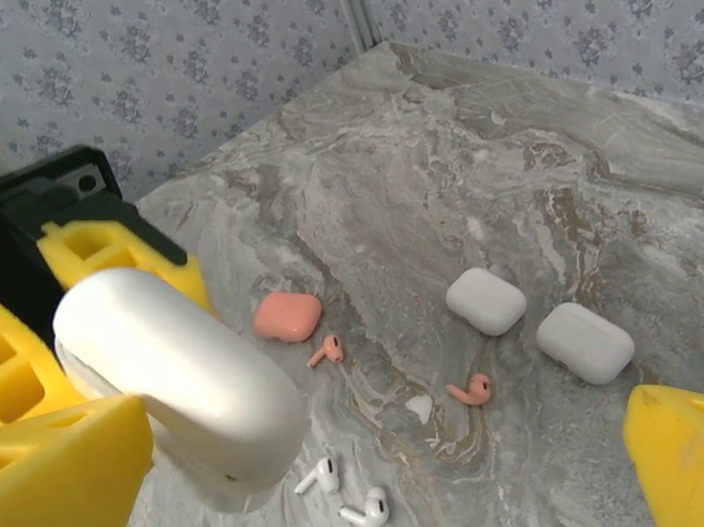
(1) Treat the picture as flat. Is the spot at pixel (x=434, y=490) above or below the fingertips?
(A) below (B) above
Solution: A
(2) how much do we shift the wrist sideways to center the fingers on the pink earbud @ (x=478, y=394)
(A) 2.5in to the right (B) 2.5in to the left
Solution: A
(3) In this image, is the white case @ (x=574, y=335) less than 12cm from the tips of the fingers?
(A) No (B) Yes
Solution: A
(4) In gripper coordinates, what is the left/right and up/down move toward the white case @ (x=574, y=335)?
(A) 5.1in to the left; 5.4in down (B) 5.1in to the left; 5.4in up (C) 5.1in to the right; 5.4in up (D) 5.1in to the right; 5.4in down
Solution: D
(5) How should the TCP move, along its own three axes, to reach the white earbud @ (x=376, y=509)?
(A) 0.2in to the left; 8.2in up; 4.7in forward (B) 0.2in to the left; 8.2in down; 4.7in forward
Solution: B
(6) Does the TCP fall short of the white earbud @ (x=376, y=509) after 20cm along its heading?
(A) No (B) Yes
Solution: A
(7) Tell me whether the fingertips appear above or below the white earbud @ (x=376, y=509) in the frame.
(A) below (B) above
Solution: B
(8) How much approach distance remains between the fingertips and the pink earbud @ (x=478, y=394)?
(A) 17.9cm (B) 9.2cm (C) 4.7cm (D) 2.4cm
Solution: A
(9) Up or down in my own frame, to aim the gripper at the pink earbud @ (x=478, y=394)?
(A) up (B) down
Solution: B
